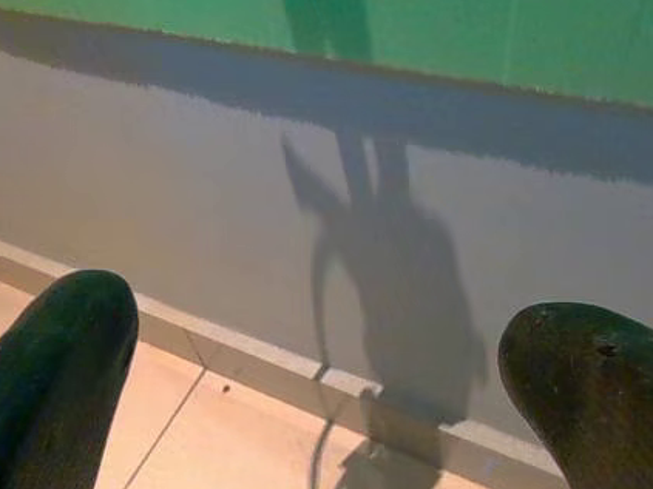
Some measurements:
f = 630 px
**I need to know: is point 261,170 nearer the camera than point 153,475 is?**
yes

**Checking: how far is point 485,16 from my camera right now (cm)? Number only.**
26.7

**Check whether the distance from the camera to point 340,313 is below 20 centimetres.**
no

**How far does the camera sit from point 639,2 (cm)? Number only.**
23.7

